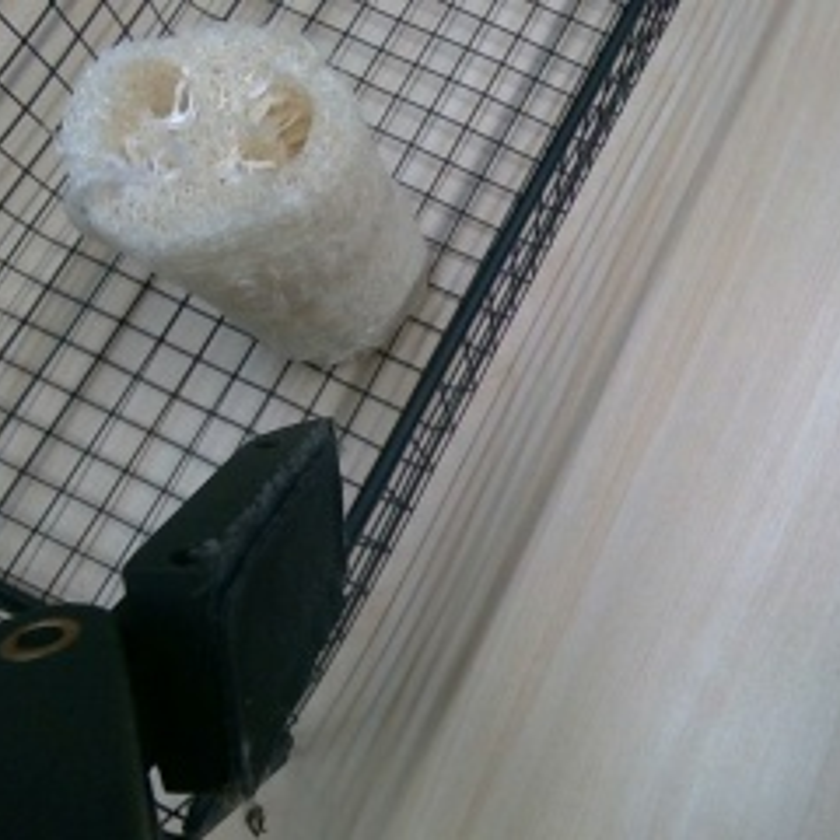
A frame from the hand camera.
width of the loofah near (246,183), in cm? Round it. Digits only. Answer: 6
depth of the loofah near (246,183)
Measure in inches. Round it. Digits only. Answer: 6
